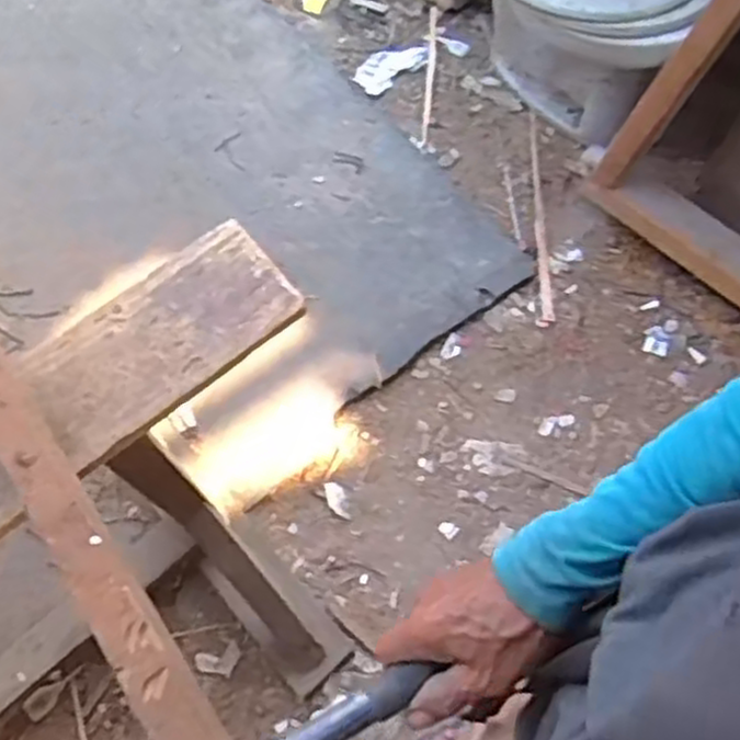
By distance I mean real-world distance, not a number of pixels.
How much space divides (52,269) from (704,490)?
4.777 ft

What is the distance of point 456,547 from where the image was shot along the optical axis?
1.467 meters

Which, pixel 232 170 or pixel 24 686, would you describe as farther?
pixel 232 170

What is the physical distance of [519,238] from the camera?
1705 millimetres

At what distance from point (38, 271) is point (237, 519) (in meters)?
0.664

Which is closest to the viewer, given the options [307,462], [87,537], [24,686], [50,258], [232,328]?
[87,537]

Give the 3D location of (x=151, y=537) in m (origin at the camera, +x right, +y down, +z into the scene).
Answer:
(-0.374, 0.282, 1.442)

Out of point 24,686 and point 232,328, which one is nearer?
point 232,328

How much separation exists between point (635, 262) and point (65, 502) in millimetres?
1310

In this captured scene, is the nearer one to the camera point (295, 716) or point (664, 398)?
point (295, 716)

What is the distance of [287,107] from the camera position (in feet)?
5.963

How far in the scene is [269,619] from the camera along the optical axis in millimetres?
1319

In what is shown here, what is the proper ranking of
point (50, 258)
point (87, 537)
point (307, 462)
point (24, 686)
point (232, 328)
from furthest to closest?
point (50, 258), point (307, 462), point (24, 686), point (232, 328), point (87, 537)

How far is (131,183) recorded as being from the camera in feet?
5.712

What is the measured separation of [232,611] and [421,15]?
4.781 feet

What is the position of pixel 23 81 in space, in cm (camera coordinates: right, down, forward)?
(-83.0, -68.9, 189.1)

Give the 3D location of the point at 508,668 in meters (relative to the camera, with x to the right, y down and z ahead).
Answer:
(0.082, 0.178, 0.538)

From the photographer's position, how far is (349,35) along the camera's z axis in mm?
1945

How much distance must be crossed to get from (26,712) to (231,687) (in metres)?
0.322

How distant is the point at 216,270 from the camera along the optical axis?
82.0 centimetres

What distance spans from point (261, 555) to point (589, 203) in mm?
951

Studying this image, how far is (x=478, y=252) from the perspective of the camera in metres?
1.661

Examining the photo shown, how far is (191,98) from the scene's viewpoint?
185.4cm
